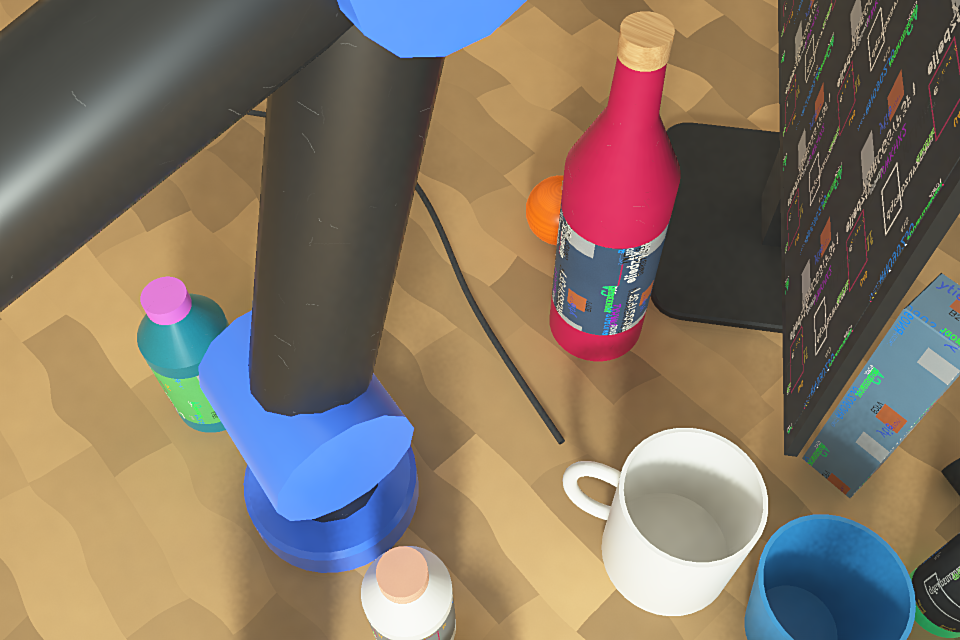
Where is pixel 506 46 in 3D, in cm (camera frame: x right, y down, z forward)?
(2.7, -27.9, 95.0)

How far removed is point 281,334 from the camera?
478 mm

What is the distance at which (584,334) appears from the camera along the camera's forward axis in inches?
28.36

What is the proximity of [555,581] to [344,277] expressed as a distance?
0.316 m

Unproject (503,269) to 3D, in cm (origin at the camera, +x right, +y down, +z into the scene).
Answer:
(2.0, -4.3, 79.9)

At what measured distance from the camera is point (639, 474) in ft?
2.099

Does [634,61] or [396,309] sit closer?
[634,61]

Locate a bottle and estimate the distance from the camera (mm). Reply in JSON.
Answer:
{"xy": [409, 596], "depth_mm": 531}

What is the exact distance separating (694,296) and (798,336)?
18.5 centimetres

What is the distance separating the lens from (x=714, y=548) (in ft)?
2.171

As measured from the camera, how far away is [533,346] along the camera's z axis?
0.758 meters

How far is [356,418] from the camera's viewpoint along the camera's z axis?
0.522 m

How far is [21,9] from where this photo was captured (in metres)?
0.987

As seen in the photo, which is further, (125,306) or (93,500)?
(125,306)

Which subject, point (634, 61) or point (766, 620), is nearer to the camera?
point (634, 61)

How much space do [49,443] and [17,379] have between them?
0.226 feet

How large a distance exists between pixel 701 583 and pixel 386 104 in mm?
368

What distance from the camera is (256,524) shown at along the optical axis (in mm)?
645
